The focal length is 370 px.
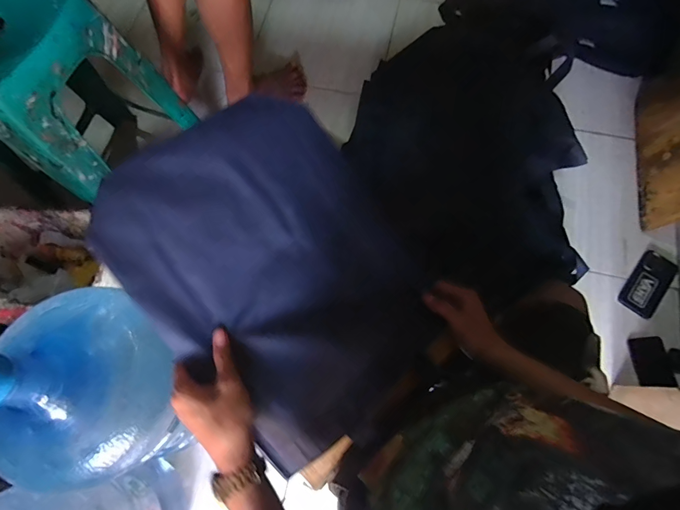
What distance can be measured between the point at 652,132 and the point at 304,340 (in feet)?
3.608

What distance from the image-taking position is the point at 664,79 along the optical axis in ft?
3.287

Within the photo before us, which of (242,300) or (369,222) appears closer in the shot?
(242,300)

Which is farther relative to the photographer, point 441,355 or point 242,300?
point 441,355

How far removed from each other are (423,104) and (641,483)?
0.855 meters

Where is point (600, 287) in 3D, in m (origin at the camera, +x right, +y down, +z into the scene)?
(0.621, 0.076, 0.878)

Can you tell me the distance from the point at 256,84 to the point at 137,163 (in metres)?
0.709

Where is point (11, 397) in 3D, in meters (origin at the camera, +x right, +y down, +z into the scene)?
(-0.352, 0.152, 0.396)

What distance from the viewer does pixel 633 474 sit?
259mm

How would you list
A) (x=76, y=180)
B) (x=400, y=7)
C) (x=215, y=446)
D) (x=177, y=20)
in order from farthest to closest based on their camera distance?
(x=400, y=7) → (x=177, y=20) → (x=76, y=180) → (x=215, y=446)

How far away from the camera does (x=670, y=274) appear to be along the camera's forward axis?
33.99 inches

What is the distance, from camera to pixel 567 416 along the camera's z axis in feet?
1.139

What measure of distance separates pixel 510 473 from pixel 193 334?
1.109ft

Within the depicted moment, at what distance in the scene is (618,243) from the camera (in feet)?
2.954

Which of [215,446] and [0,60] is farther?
[0,60]

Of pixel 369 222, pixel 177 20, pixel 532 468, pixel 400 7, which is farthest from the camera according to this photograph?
pixel 400 7

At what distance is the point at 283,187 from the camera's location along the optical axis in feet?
1.483

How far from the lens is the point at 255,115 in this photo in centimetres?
44.9

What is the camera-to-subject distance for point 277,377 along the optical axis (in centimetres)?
43.8

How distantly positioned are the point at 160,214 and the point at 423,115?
719 millimetres

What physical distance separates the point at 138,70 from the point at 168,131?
38.2cm

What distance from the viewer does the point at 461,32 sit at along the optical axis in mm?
918

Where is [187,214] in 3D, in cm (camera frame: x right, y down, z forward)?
(-17.3, -4.7, 41.9)
